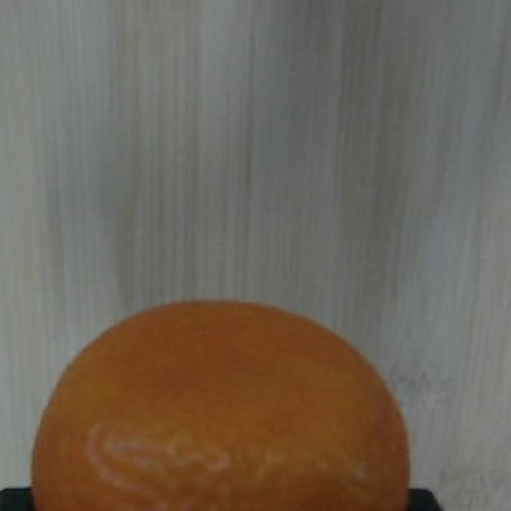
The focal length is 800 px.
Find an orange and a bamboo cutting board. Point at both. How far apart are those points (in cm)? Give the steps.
Orange: at (222, 475), depth: about 13.0 cm
Bamboo cutting board: at (393, 120), depth: about 20.1 cm
Gap across the image: about 8.6 cm
Depth gap = 20.1 - 13.0 = 7.1 cm
Straight-line distance = sqrt(gap across the image^2 + depth gap^2) = sqrt(8.6^2 + 7.1^2) = 11.2 cm
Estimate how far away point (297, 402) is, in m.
0.14
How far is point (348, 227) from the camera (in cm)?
21.0
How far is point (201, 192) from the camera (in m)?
0.21
